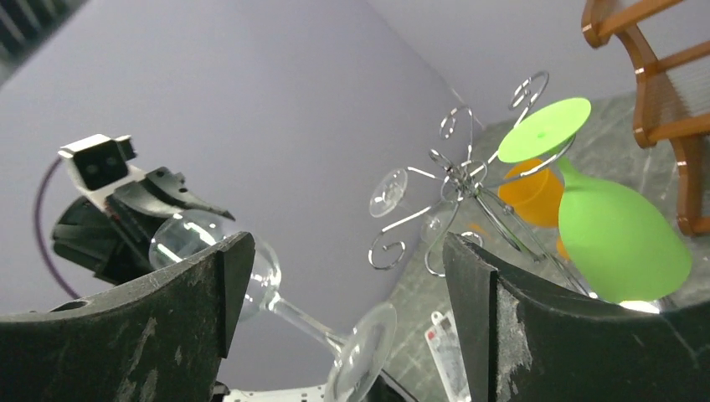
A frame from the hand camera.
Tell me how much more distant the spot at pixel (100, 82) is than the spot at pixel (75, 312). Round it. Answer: 61cm
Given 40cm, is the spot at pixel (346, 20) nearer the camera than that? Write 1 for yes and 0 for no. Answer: 0
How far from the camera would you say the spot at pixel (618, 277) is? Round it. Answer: 28cm
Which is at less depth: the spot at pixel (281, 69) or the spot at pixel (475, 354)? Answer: the spot at pixel (475, 354)
